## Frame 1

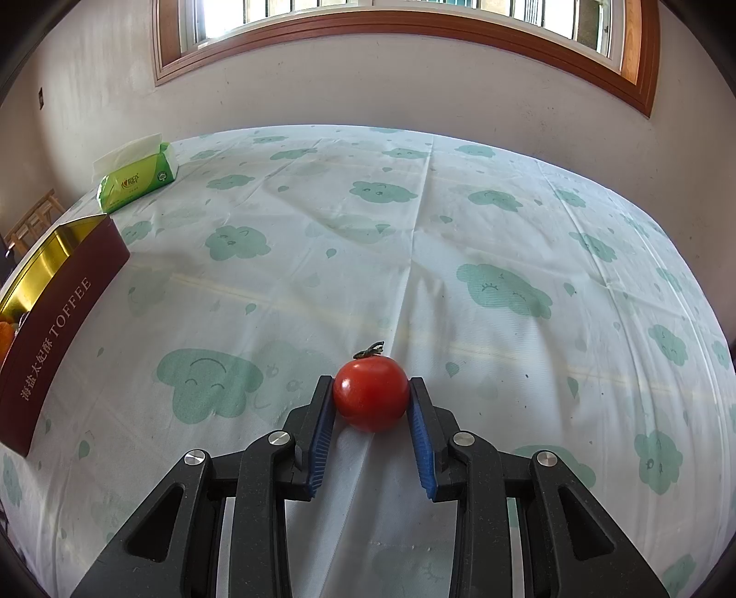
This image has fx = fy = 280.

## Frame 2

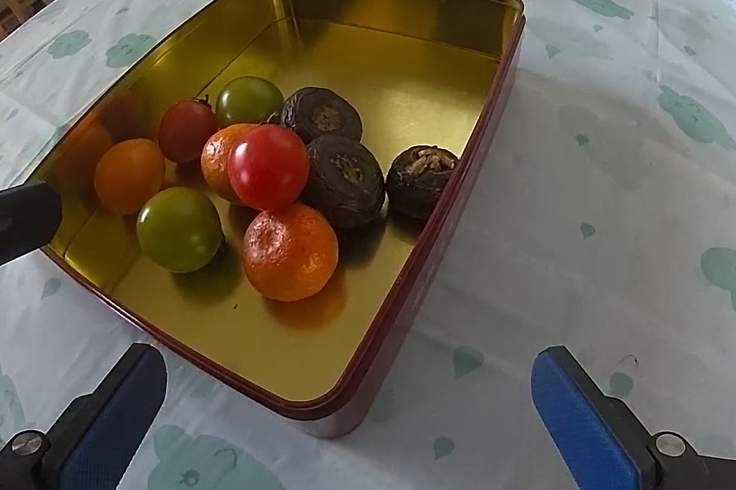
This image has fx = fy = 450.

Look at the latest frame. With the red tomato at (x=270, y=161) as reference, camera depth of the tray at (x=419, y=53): farther.
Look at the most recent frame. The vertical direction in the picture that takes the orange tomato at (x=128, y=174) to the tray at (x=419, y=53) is up.
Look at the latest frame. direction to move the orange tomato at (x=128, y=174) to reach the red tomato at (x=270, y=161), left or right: right
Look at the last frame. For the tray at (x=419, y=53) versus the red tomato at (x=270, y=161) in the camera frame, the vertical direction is up.
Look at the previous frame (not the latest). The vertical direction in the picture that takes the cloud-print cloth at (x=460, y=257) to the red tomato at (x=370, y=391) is down.
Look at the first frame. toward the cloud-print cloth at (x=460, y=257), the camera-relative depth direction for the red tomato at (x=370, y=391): farther
